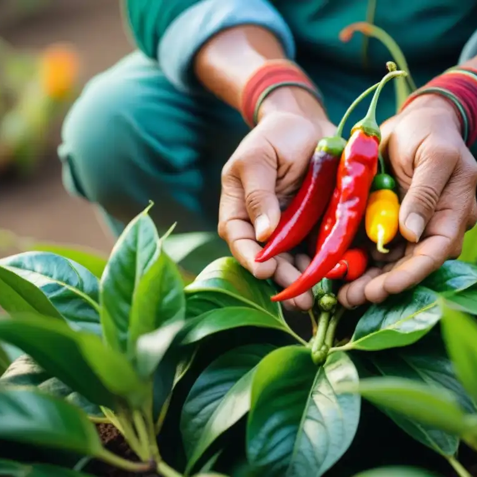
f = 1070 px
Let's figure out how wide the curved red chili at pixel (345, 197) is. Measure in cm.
2.5 cm.
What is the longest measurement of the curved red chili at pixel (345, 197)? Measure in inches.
7.1 in.
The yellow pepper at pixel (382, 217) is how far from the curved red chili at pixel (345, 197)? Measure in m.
0.039 m.
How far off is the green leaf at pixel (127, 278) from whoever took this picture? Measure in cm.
68.8 cm.
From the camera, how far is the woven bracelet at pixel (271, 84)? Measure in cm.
90.3 cm.
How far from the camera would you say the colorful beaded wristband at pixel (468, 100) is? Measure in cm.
85.8 cm.
